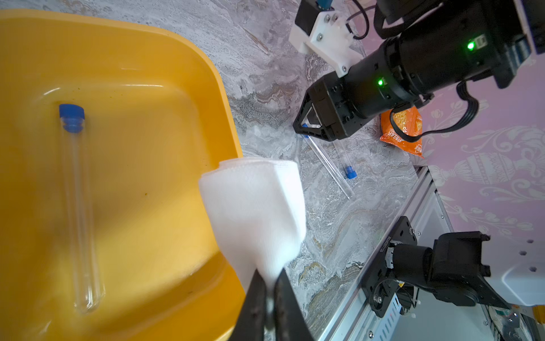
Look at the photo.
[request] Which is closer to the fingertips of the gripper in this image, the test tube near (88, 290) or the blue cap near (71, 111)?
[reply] the test tube
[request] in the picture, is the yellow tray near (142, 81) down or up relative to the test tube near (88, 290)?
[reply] up
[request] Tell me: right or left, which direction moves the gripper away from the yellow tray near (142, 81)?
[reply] right
